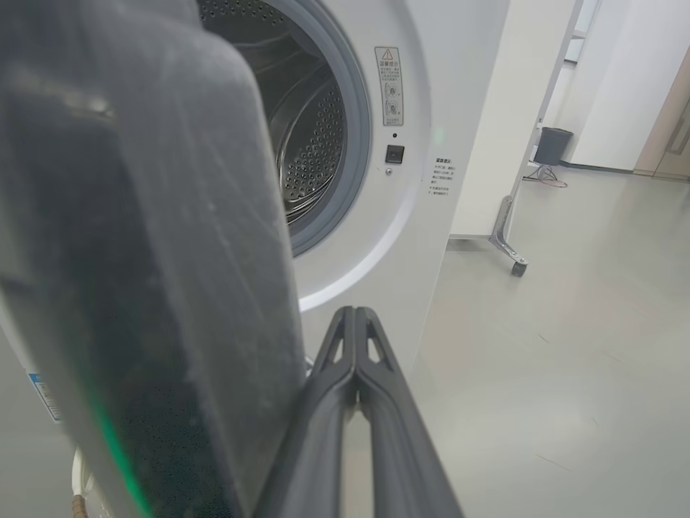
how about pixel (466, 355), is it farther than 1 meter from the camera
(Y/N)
N
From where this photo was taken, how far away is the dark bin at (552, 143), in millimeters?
Somewhere near 3016 millimeters.
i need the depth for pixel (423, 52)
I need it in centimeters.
That's 37.3 centimeters.
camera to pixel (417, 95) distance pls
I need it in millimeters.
I'd say 404 millimeters.
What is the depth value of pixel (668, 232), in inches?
Pixel (668, 232) sits about 74.7 inches away.
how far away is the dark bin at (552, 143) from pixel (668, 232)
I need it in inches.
Looks like 55.3 inches.
